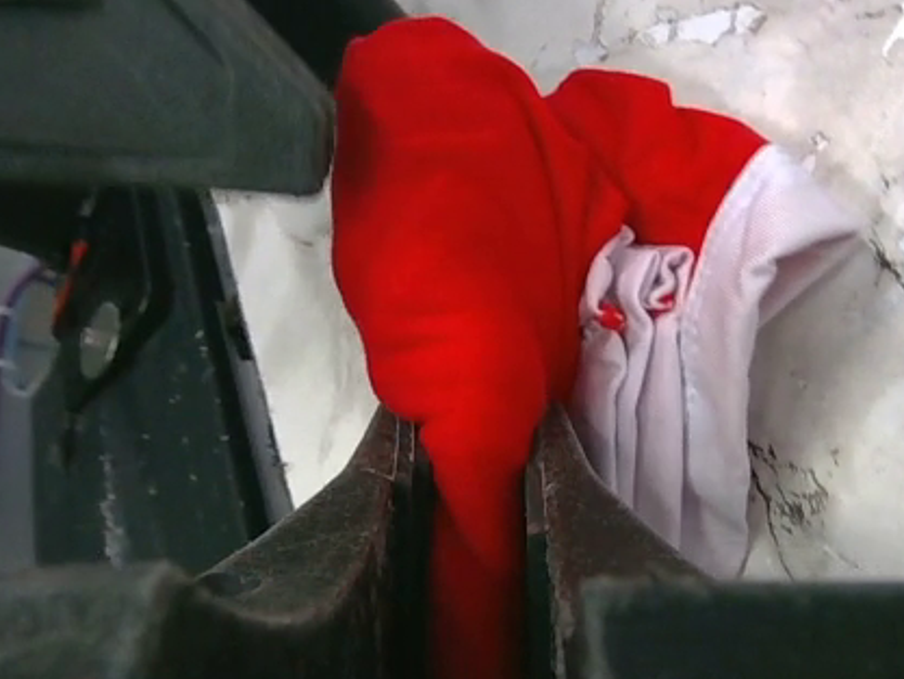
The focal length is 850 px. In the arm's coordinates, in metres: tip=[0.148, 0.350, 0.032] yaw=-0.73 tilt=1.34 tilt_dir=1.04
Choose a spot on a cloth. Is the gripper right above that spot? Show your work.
Cloth: pixel (484, 189)
Going straight down, the gripper lands at: (489, 425)
Gap right in the image ≈ 0.021 m
Gap up in the image ≈ 0.029 m
Image right, in the arm's axes = (cos(yaw), sin(yaw)) = (cos(-0.73), sin(-0.73)) = (0.745, -0.667)
Image up, in the arm's axes = (-sin(yaw), cos(yaw)) = (0.667, 0.745)
Move = gap right × image right + gap up × image up = 0.021 × (0.745, -0.667) + 0.029 × (0.667, 0.745) = (0.035, 0.008) m
New position = tip + move = (0.148, 0.350) + (0.035, 0.008) = (0.183, 0.358) m
Distance to move = √(0.035² + 0.008²) = 0.036 m
Lined up (within 0.02 m)? 0.036 ≥ 0.02, so no
